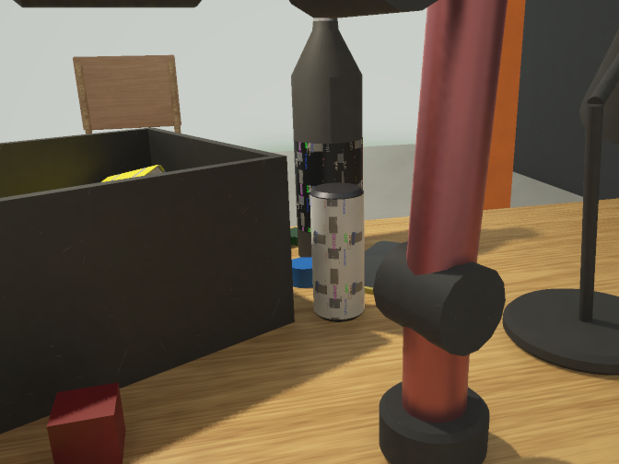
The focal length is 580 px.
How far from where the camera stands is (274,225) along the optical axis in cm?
54.4

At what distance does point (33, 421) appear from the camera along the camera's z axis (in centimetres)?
44.7

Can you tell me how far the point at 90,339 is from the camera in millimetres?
460

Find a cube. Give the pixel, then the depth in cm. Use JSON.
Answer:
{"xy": [87, 426], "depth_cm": 38.0}

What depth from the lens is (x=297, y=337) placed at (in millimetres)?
555

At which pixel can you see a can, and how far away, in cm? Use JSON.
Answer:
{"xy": [338, 250], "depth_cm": 55.5}

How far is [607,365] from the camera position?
1.509 ft

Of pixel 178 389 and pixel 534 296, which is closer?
pixel 178 389

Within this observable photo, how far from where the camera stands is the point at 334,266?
0.560 m

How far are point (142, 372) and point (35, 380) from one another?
0.083 meters

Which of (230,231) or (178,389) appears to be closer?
(178,389)

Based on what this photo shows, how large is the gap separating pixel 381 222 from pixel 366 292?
0.279m

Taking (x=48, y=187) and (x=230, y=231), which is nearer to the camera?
(x=230, y=231)

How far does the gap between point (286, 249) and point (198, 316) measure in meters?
0.105

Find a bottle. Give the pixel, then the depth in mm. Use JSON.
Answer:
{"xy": [325, 120], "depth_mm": 684}

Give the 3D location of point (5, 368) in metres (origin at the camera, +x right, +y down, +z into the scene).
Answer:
(-0.217, 0.098, 0.426)

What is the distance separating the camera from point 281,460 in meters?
0.390

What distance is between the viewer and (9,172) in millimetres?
664

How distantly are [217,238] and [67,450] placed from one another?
20.1 centimetres

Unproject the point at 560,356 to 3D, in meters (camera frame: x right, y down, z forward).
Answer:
(0.212, 0.106, 0.476)
